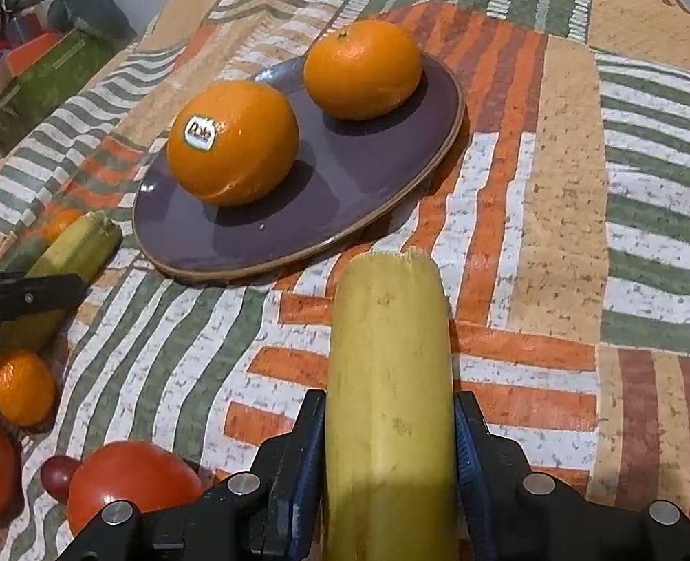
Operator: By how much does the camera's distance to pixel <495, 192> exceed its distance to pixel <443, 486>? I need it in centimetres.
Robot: 7.1 centimeters.
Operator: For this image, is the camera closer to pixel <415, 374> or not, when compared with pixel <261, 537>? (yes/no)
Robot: No.
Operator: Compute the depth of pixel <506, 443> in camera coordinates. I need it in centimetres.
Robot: 8.6 centimeters.
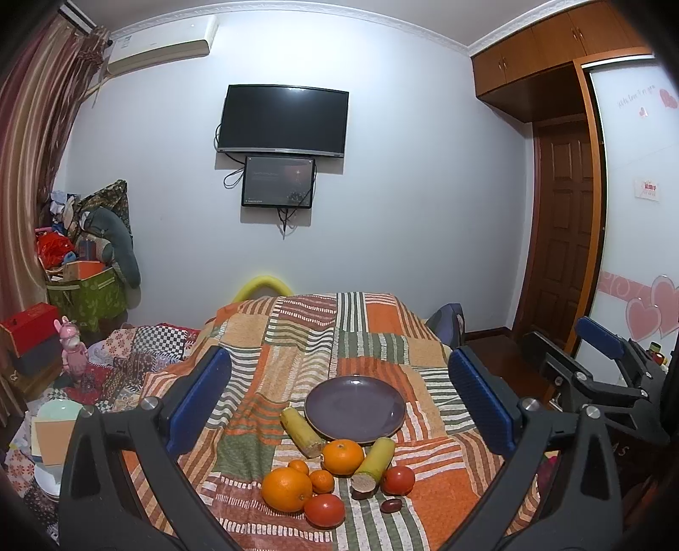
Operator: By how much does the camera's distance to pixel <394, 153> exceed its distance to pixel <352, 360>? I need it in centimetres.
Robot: 88.0 centimeters.
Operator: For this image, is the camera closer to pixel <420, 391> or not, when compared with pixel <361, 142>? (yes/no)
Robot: Yes.
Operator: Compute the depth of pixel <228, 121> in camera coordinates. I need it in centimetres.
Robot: 119.1 centimeters.
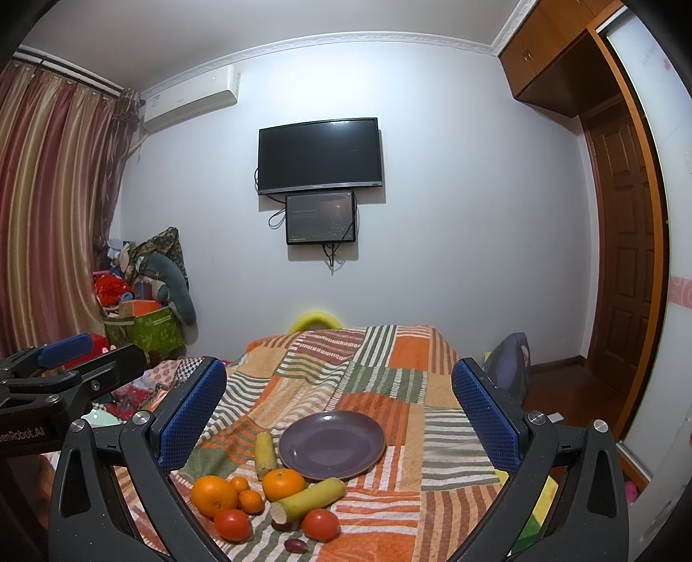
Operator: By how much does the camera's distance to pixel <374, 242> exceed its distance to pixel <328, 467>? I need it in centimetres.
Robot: 114.3 centimeters.
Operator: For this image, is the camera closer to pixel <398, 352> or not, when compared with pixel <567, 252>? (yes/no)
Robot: Yes.
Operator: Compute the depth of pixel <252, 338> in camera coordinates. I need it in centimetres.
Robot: 166.6 centimeters.
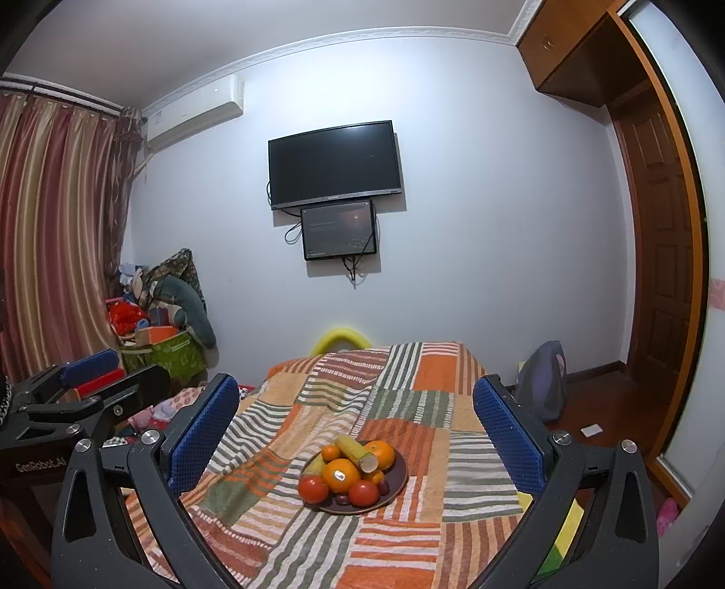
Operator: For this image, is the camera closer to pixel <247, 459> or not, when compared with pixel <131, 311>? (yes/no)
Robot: Yes.
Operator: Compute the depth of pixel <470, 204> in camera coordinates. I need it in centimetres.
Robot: 140.2 centimeters.
